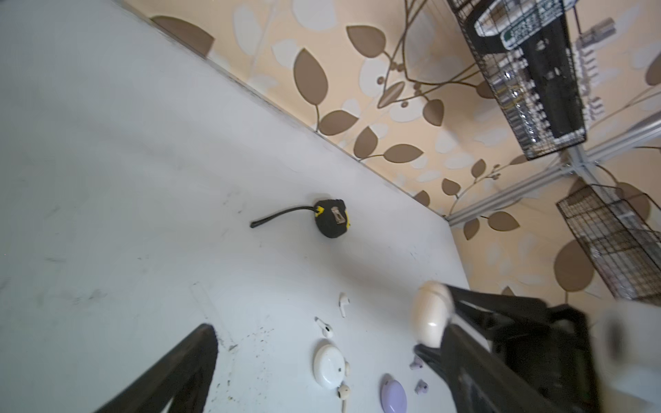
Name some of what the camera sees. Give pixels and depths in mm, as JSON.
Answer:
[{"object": "white case", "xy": [328, 363], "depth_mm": 317}]

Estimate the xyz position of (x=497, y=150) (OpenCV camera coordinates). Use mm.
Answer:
(496, -156, 682)

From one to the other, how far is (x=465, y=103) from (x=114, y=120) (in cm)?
67.5

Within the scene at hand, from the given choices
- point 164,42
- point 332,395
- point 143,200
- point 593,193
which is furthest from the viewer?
point 593,193

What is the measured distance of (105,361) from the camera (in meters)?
0.204

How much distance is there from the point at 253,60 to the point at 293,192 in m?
0.274

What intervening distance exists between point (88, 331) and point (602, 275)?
89.8 centimetres

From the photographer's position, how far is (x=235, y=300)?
0.293m

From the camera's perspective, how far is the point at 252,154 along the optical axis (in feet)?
1.364

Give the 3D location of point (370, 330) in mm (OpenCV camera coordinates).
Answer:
(74, 209, 417)

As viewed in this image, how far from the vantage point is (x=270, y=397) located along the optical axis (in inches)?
10.74

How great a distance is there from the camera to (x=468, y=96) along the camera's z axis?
0.546 m

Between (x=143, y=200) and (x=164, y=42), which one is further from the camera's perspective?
(x=164, y=42)

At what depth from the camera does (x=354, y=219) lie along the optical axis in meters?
0.526

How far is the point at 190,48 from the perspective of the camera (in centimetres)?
45.2

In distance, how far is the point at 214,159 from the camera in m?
0.360

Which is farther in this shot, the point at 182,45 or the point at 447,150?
the point at 447,150

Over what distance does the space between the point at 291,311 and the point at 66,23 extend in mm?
474
